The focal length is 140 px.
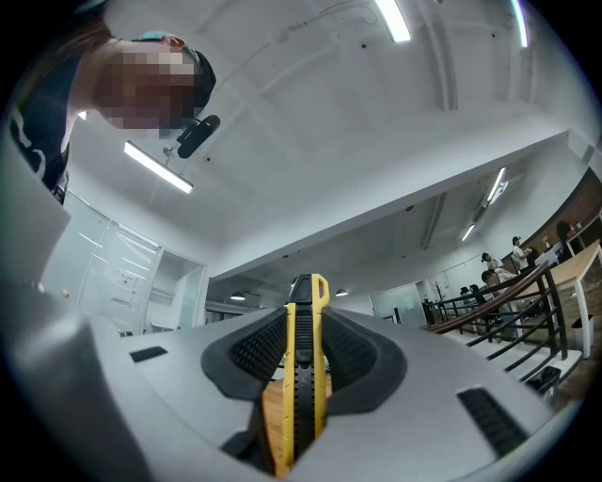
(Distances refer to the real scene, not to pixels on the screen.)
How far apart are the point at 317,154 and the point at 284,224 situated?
1.425 meters

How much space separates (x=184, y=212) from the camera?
2762 mm

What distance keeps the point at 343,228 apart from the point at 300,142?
1717 mm

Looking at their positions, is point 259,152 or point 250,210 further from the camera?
point 250,210

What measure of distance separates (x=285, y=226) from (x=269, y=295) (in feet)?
15.411

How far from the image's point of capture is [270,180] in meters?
2.720

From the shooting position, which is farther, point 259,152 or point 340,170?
point 259,152

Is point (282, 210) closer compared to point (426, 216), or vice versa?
point (282, 210)

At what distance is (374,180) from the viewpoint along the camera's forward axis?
4.894 ft

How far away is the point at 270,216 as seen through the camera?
92.09 inches

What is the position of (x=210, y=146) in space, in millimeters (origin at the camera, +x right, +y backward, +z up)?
(-1618, -1964, 1630)

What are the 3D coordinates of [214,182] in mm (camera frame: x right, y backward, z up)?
(-1798, -2525, 1176)

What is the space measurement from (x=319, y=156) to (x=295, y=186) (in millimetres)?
715

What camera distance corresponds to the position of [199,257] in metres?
2.628

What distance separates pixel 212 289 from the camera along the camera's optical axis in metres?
4.750

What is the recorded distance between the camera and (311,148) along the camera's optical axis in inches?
88.61

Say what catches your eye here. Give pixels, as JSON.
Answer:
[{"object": "knife", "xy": [304, 377]}]

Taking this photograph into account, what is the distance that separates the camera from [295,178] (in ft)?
7.960
